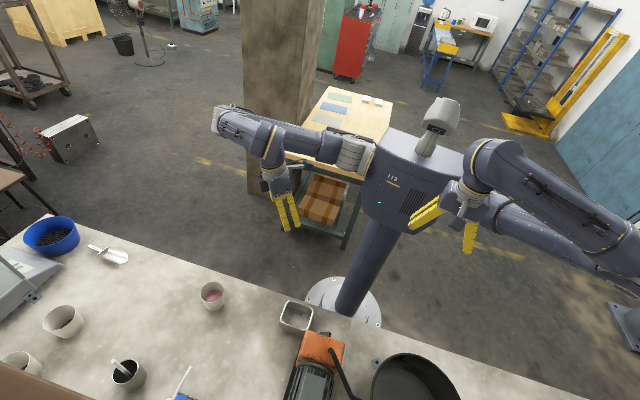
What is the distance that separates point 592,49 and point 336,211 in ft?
15.56

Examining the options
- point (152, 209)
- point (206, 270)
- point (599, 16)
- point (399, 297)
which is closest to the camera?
point (206, 270)

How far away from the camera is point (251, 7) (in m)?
1.55

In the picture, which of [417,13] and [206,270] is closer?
[206,270]

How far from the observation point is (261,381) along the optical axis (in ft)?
2.86

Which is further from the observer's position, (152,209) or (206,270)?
(152,209)

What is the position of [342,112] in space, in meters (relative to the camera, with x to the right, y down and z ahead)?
(0.184, -0.715, 2.256)

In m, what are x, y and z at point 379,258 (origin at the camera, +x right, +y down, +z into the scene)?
(0.277, 0.272, 1.286)

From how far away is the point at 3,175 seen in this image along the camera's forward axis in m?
1.74

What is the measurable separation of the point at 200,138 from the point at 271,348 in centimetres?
270.9

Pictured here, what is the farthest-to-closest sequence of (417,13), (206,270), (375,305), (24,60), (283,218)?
(417,13) → (24,60) → (375,305) → (206,270) → (283,218)

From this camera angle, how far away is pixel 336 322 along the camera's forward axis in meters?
1.04

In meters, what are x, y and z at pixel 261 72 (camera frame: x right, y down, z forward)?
(-0.378, -0.823, 1.783)

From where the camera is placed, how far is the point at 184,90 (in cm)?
379.1

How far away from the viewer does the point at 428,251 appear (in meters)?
2.43

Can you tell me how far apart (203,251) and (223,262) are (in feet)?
0.61

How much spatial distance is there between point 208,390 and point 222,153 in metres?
2.47

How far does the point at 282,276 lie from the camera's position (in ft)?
6.70

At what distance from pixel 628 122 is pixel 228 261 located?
4611 mm

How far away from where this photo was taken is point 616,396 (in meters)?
1.80

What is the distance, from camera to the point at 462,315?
2042 millimetres

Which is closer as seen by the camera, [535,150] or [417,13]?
[535,150]

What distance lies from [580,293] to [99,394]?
10.720 feet
